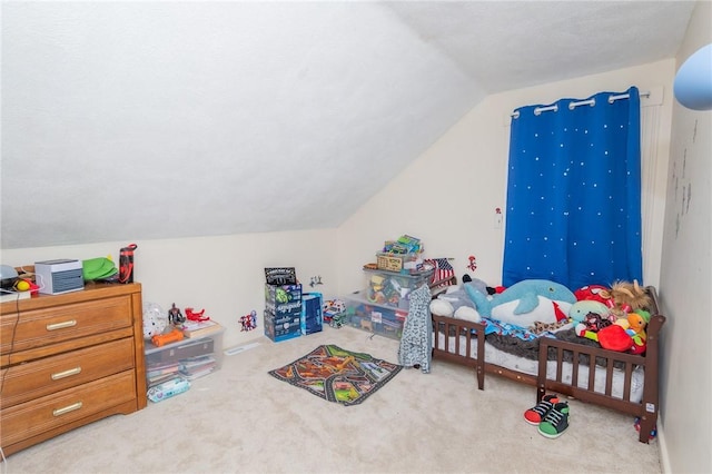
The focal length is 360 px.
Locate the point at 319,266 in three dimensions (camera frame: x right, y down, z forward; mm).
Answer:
(-411, 335, 4086)

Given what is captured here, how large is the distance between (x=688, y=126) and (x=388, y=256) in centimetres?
231

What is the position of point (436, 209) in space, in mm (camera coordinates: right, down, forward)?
(799, -270, 3564)

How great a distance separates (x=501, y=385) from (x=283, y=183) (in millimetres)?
2182

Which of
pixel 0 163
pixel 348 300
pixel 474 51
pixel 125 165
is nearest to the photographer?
pixel 0 163

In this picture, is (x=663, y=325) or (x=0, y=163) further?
(x=663, y=325)

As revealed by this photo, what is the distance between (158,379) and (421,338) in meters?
1.83

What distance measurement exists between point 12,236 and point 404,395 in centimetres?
250

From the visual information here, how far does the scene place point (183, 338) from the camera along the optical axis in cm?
254

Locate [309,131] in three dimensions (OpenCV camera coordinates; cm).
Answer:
(-32, -72, 248)

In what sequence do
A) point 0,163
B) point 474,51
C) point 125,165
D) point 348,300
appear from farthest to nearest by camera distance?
point 348,300, point 474,51, point 125,165, point 0,163

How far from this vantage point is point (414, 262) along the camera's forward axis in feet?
11.5

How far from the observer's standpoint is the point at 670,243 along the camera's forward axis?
2.13 m

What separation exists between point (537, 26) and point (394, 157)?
64.1 inches

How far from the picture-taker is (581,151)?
8.99 feet

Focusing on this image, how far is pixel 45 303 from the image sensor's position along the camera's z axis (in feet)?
6.09

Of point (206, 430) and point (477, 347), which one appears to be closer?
point (206, 430)

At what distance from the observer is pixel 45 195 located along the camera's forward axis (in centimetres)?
191

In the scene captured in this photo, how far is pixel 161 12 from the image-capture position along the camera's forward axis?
1.41 metres

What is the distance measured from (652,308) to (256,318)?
3.01 meters

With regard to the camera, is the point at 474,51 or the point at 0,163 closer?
the point at 0,163

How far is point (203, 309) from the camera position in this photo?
9.79 feet

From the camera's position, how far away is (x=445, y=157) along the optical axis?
137 inches
